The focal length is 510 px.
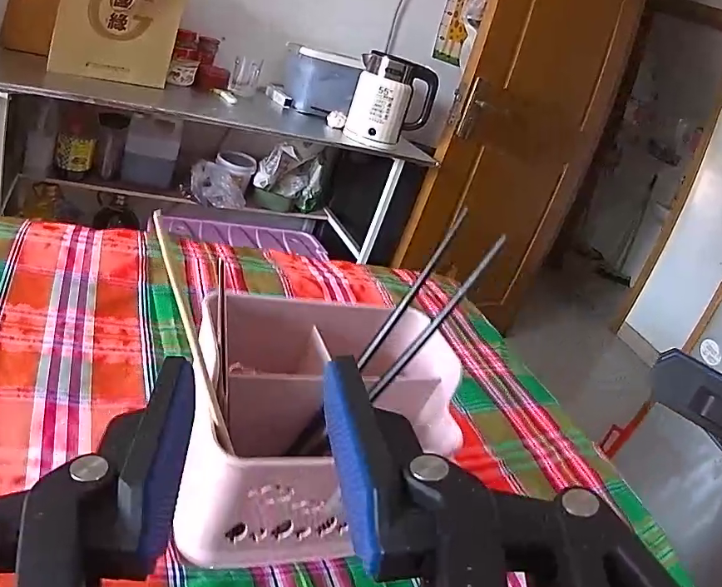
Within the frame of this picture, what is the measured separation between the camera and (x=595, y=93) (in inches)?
64.58

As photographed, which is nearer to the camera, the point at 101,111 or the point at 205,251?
the point at 205,251

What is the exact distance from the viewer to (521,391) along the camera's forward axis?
22.31 inches

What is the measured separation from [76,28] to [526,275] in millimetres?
1819

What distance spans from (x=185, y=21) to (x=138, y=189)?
53.0 cm

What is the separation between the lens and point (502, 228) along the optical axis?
69.33 inches

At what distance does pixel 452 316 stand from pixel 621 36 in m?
1.583

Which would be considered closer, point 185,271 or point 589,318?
point 185,271

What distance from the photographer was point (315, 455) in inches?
11.19

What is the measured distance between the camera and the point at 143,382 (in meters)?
0.371

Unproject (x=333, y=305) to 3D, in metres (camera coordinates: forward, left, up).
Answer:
(0.315, 0.017, -0.007)

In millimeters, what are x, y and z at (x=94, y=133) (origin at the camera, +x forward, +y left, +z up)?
(1247, 742, 446)

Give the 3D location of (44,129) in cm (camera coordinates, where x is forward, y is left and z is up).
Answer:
(115.1, 85.6, 44.1)

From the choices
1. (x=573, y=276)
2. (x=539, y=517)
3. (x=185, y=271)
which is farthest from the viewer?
(x=573, y=276)

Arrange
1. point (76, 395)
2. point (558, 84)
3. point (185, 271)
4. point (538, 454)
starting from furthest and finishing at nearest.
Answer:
point (558, 84) > point (185, 271) > point (538, 454) > point (76, 395)

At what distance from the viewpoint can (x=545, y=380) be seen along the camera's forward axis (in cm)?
211.2

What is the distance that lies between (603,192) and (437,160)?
100.95 inches

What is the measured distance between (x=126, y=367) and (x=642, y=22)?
3.548 metres

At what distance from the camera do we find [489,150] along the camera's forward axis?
149.8cm

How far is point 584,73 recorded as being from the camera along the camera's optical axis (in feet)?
5.078

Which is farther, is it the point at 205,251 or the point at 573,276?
the point at 573,276

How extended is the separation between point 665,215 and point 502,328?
2388 mm

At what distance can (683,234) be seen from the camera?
2483mm
